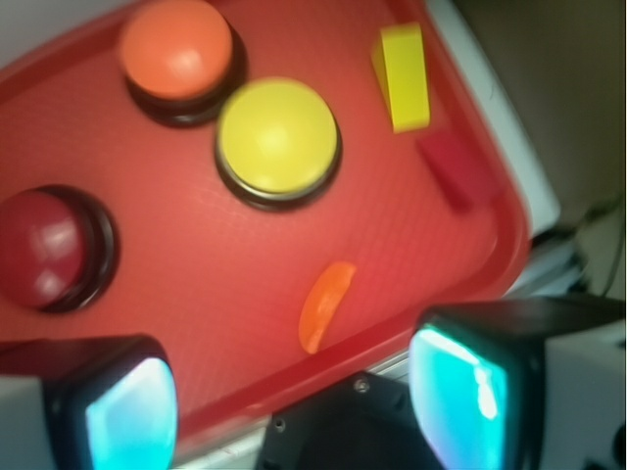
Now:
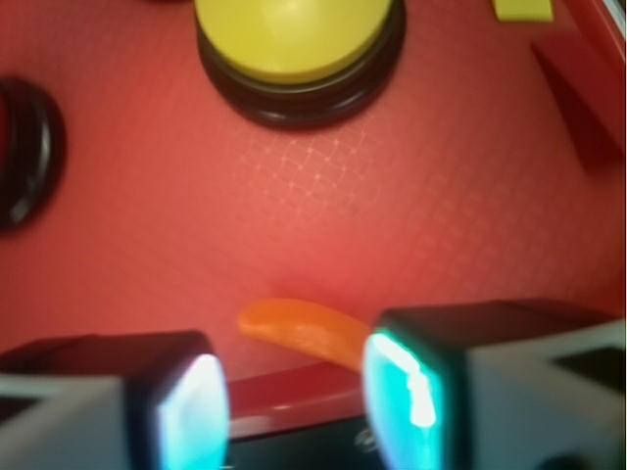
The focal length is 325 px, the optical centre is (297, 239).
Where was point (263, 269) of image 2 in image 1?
[277, 300]
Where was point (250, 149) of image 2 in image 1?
[256, 227]
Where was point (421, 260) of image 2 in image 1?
[370, 277]
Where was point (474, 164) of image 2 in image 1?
[390, 216]
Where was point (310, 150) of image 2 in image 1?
[294, 222]
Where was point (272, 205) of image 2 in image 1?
[276, 259]
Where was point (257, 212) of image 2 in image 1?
[267, 266]
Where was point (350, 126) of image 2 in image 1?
[315, 204]
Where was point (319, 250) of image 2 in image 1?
[310, 282]
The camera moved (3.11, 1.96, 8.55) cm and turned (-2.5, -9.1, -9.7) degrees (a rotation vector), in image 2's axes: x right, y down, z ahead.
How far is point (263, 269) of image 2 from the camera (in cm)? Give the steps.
Match in image 1: (277, 300)
Lens distortion: small
With the camera's turn undone = (277, 300) rotated by (2.5, 9.1, 9.7) degrees = (320, 286)
Shift in x = 320 − 263 = 57 px
Pixels from centre = 320 − 297 = 23 px
Depth = (focal length × move right − pixels from centre × move ahead) / shift = (325 × 3.11 − 23 × 8.55) / 57 = (1010.75 − 196.65) / 57 = 814.1 / 57 = 14.3 cm
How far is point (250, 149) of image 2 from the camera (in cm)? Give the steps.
Match in image 1: (256, 227)
Lens distortion: small
With the camera's turn undone = (256, 227) rotated by (2.5, 9.1, 9.7) degrees = (311, 211)
Shift in y = 211 − 149 = 62 px
Pixels from centre = 211 − 239 = -28 px
Depth = (focal length × move down − pixels from centre × move ahead) / shift = (325 × 1.96 − (-28) × 8.55) / 62 = (637 − (-239.4)) / 62 = 876.4 / 62 = 14.1 cm
